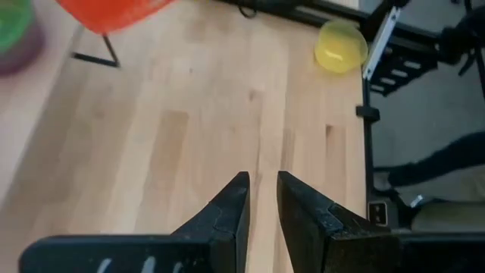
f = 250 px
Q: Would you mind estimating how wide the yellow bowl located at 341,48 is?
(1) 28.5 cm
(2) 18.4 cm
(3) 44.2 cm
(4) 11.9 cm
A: 4
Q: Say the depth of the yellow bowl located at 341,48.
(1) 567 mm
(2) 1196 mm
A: 1
